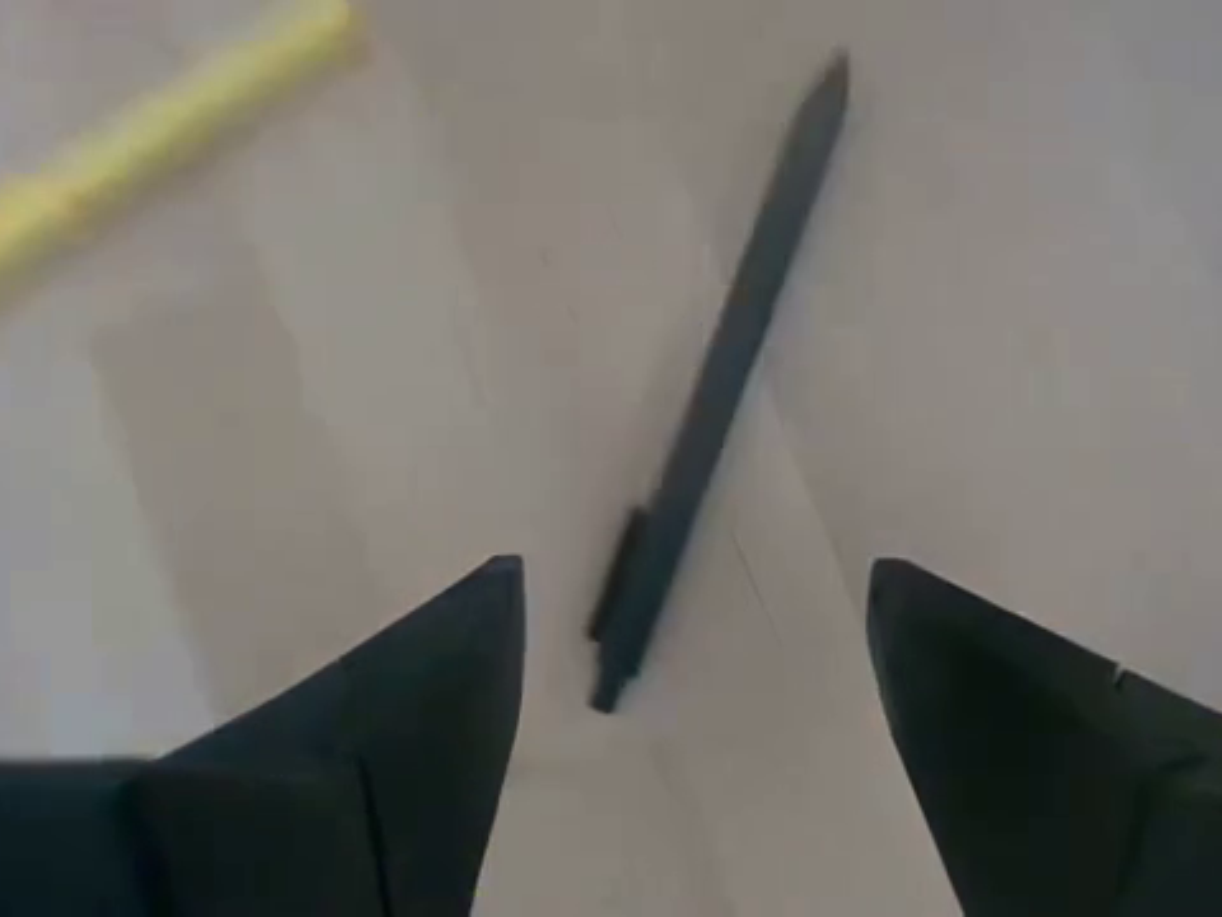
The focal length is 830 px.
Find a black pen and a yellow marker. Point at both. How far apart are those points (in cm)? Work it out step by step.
Black pen: at (719, 383), depth ≈ 17.4 cm
Yellow marker: at (90, 166), depth ≈ 18.7 cm
Gap across the image ≈ 15.1 cm
Depth gap = 18.7 - 17.4 = 1.3 cm
Distance = sqrt(gap across the image^2 + depth gap^2) = sqrt(15.1^2 + 1.3^2) = 15.2 cm
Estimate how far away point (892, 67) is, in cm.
17.2
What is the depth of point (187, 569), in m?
0.186
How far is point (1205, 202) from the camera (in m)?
0.165
